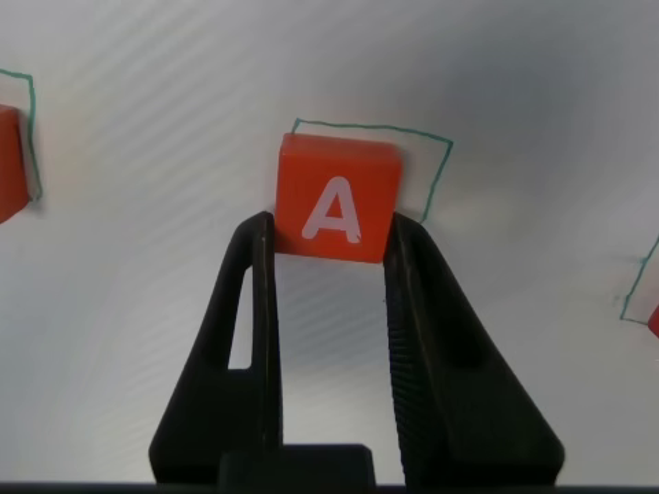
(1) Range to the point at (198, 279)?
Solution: Around 138 millimeters
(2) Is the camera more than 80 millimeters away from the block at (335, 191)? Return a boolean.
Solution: True
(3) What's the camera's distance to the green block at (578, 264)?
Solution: No green block in view
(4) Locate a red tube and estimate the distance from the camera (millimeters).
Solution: Red tube not found
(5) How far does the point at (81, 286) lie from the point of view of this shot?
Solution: Around 138 millimeters
